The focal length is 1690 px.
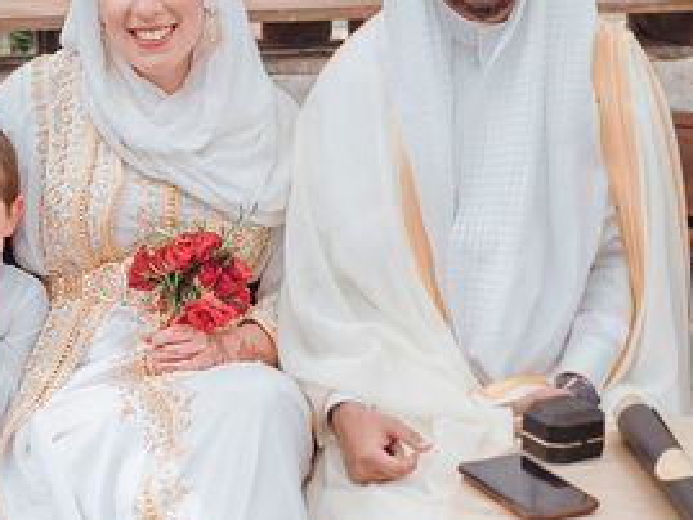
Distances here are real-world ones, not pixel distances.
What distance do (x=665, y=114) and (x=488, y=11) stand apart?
0.41 m

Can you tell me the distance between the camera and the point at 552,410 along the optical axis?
7.84ft

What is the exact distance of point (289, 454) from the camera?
9.68 ft

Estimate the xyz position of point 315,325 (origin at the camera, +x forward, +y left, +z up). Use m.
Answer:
(3.18, 0.06, -0.12)

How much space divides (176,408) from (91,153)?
59 cm

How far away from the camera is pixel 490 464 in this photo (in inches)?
92.6

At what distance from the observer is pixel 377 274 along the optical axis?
3.21 meters

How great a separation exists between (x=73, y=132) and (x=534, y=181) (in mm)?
899

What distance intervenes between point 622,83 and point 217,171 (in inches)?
31.8

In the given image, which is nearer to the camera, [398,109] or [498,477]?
[498,477]

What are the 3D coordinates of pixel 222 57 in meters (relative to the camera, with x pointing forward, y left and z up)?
(3.33, 0.24, 0.40)

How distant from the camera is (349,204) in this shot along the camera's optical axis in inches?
127

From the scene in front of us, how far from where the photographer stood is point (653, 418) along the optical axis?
2.40 metres

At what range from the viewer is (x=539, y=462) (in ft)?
7.82

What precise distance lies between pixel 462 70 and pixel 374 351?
2.05ft

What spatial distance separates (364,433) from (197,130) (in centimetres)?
71

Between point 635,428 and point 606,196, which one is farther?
point 606,196

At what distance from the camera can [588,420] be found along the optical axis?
2.38 metres

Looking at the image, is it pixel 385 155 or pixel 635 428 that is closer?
pixel 635 428

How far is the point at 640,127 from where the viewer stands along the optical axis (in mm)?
3255

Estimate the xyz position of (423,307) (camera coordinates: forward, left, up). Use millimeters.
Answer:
(3195, -146, -90)
